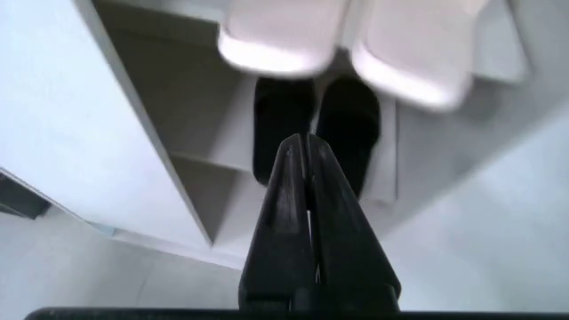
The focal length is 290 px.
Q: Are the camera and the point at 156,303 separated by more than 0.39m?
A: yes
